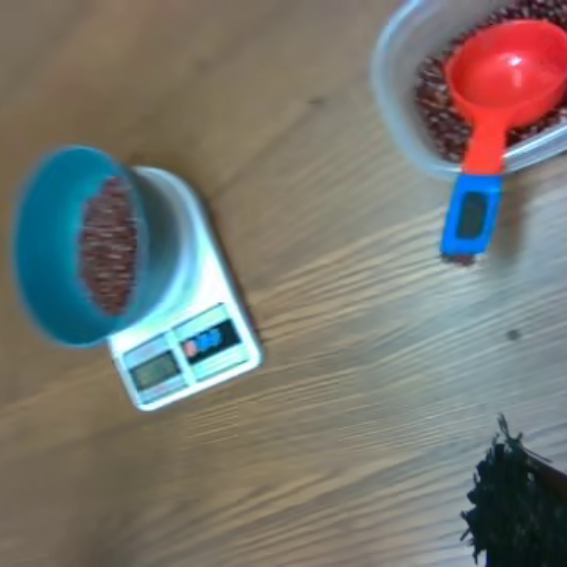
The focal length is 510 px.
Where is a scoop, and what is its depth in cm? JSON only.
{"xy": [512, 63], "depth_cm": 30.6}
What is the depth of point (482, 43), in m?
0.310
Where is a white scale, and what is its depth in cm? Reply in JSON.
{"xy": [186, 347], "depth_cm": 47.1}
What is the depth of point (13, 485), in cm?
65.6
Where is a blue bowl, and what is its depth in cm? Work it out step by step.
Pixel: (68, 178)
Edges: (78, 146), (92, 344)
Span in pixels = √((92 − 78)² + (344 − 146)²) = 198 px
Physical span ≈ 16.9 cm
Depth = focal length × physical span ÷ span in pixels = 510 × 16.9 ÷ 198 = 43.5 cm
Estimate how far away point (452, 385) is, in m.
0.364
